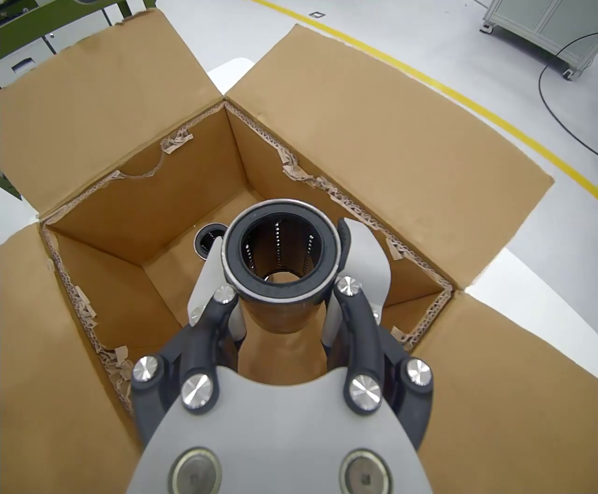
Depth estimate for the linear bearing at (280, 292), please. (Unit: inches) Answer in JSON. Answer: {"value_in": 3.4}
I need to know: is the surface at (498, 360) nearer the camera than the surface at (153, 364) is? Answer in JSON. Answer: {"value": false}
By what amount is the surface at (498, 32) deeper than the surface at (507, 382), in inches? Answer in JSON. Answer: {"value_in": 64.2}
Figure out whether the surface at (87, 200) or the surface at (315, 256) is nearer the camera. Answer in JSON. Answer: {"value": "surface at (315, 256)"}
Please tell me the depth of the surface at (502, 348) as seen from the camera. (Unit: inches) Answer in JSON. Answer: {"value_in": 5.2}
